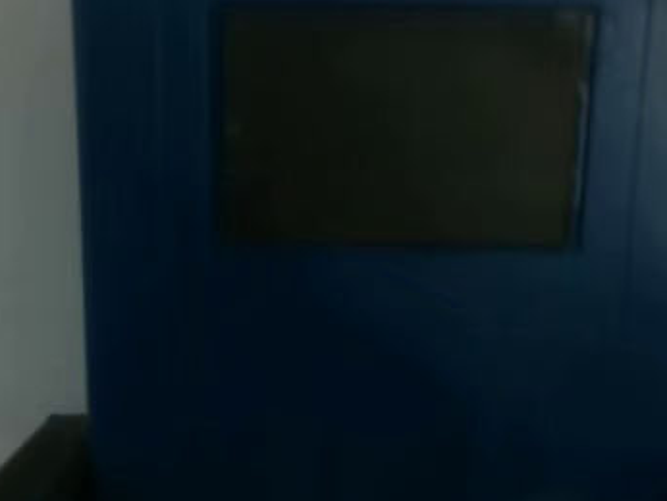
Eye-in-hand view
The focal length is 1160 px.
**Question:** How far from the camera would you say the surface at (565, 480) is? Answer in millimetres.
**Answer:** 108mm, roughly.

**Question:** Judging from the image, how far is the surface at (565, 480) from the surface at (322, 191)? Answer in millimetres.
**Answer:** Just about 35mm.

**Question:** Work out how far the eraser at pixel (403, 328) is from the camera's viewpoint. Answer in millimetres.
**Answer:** Maybe 104mm.

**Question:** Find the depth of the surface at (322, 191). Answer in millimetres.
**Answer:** 100mm from the camera.

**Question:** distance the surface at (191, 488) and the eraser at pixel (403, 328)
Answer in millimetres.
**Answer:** Straight line: 25mm.

